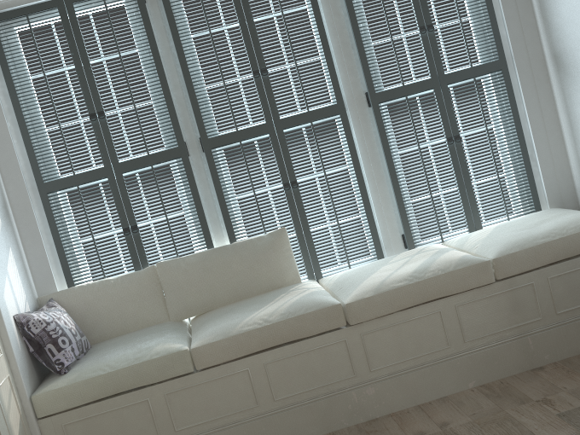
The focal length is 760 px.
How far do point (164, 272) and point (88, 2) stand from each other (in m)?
1.59

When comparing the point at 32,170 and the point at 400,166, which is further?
the point at 400,166

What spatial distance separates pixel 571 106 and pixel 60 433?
3.32 meters

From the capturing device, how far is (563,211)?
430 centimetres

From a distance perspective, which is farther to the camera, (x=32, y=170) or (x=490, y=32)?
(x=490, y=32)

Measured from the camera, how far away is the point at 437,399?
384cm

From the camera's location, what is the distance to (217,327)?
3.81m

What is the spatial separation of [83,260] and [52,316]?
50 centimetres

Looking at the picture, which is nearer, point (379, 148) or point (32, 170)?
point (32, 170)

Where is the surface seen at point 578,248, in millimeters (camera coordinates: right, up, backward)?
(1472, -159, -3892)

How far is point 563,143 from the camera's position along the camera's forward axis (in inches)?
183

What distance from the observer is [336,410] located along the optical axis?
3779 millimetres

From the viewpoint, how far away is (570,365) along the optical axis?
383 centimetres

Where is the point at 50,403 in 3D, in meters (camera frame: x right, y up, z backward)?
(-1.14, -0.88, -3.57)

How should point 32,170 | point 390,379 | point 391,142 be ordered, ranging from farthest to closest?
point 391,142, point 32,170, point 390,379

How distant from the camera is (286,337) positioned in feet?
12.2

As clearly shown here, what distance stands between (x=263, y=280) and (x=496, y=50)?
1.95m

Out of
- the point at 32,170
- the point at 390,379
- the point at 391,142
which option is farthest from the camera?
the point at 391,142

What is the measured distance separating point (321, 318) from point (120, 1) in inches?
83.9

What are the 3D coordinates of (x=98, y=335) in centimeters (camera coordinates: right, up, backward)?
(-106, -66, -419)

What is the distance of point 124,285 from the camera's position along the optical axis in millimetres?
4242

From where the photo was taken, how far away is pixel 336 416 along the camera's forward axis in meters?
3.78

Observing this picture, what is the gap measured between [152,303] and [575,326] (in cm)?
226
